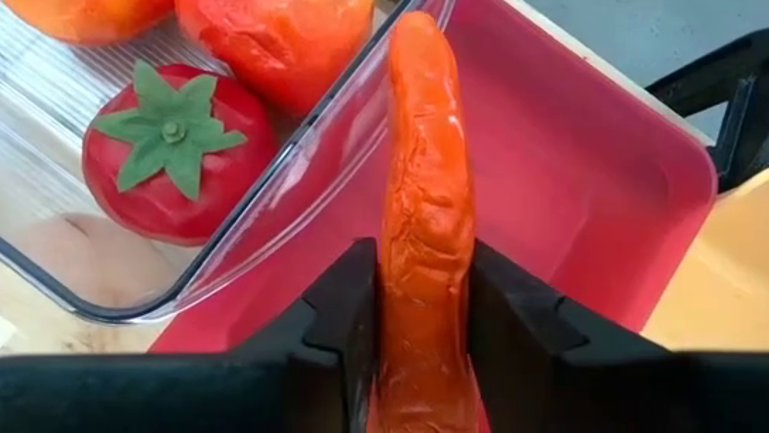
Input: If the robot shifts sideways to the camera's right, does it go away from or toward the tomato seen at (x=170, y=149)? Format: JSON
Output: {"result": "away from"}
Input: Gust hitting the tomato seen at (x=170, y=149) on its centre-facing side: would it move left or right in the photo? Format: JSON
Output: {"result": "left"}
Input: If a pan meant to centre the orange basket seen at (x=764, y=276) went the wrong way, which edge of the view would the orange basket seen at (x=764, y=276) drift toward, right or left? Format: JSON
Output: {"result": "right"}
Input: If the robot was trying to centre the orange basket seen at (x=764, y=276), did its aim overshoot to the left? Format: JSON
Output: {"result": "yes"}
